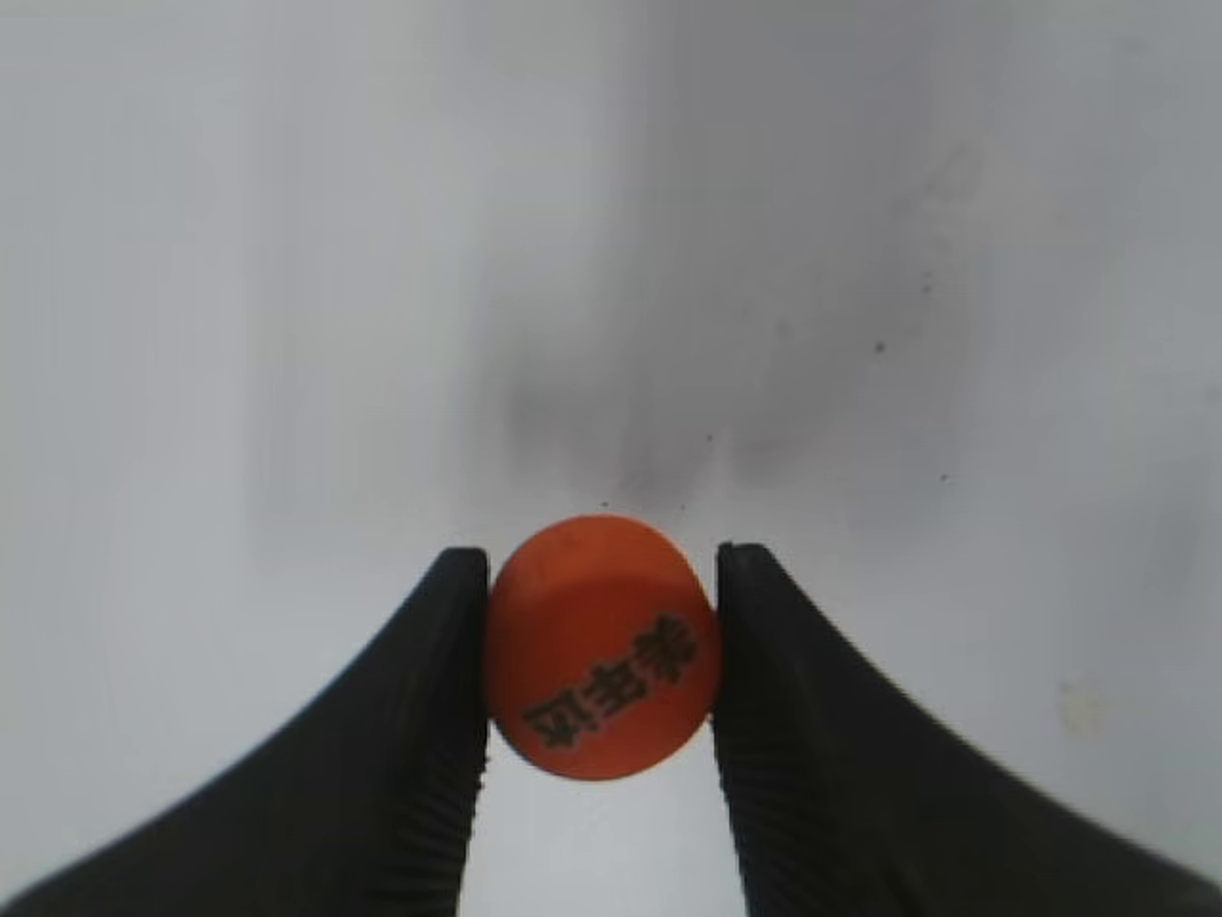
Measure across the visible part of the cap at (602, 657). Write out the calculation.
Actual span: about 3.1 cm
Edges: (602, 514), (602, 780)
Span in pixels = 780 - 514 = 266 px
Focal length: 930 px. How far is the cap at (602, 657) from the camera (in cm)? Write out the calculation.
Depth = focal length * actual span / span in pixels = 930 * 3.1 / 266 = 10.8 cm
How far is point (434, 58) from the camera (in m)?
0.136
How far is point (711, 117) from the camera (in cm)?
13.4
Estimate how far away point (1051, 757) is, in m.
0.145
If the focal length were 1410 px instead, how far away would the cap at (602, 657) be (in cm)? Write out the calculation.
Depth = focal length * actual span / span in pixels = 1410 * 3.1 / 266 = 16.4 cm
